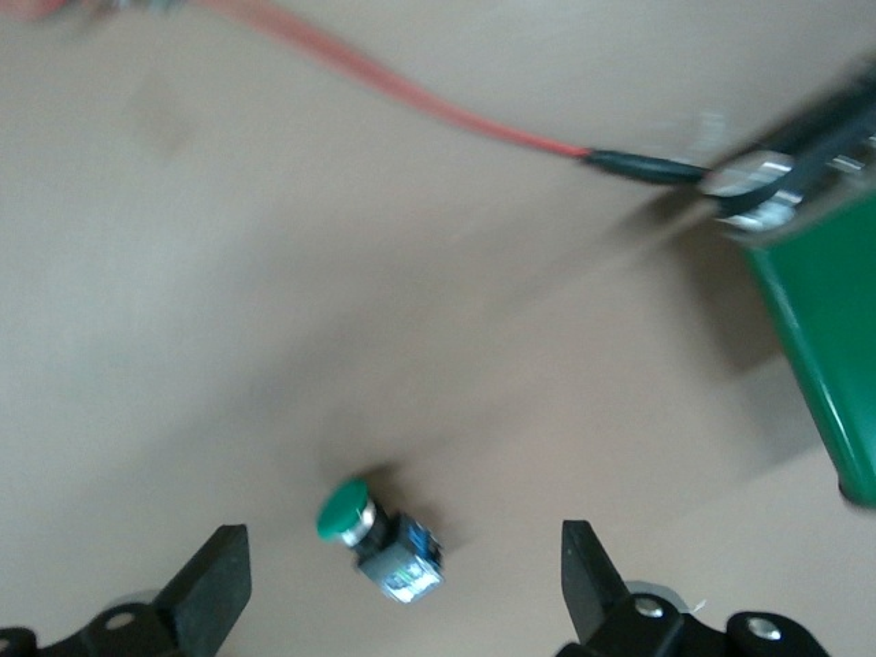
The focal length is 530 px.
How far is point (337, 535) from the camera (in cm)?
29.7
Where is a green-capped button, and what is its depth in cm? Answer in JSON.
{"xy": [381, 538], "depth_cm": 30.8}
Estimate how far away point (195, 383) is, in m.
0.296
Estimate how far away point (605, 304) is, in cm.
28.2
